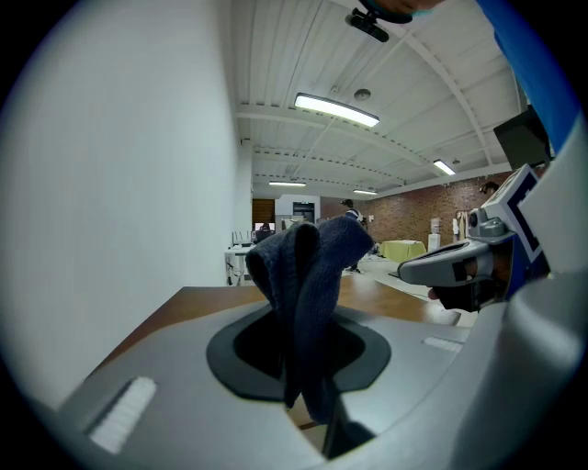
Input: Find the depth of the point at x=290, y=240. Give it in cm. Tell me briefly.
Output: 7.8 centimeters or so.
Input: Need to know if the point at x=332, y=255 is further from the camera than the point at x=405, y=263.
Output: No
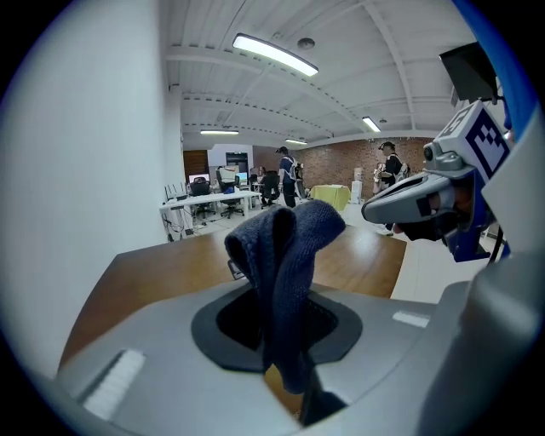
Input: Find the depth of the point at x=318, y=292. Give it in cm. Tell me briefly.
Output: 7.5 centimeters or so.
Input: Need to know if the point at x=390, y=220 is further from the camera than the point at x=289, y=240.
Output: Yes
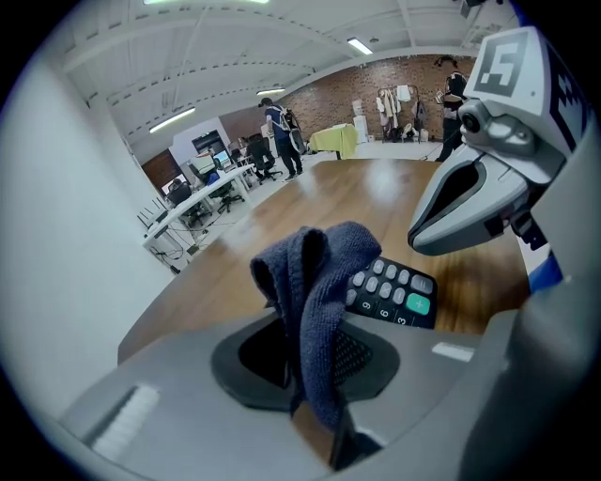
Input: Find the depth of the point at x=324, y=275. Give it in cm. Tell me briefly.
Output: 8.2 centimeters or so.
